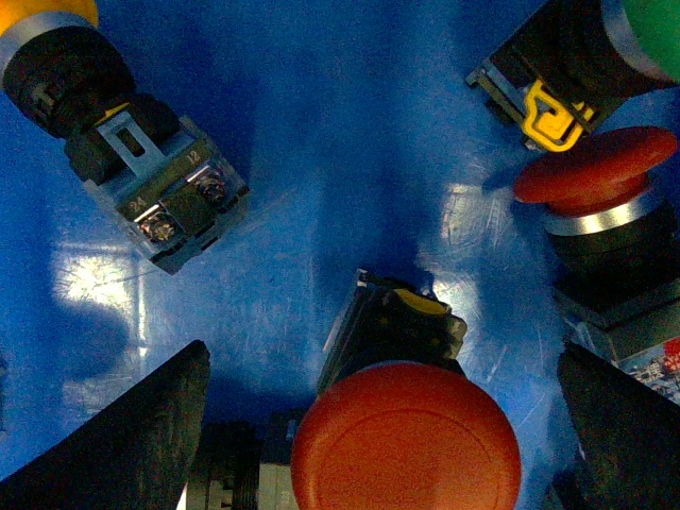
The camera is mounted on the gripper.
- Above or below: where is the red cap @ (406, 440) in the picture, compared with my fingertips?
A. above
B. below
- B
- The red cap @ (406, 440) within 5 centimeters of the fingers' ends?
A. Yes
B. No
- A
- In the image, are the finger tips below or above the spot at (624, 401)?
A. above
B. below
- A
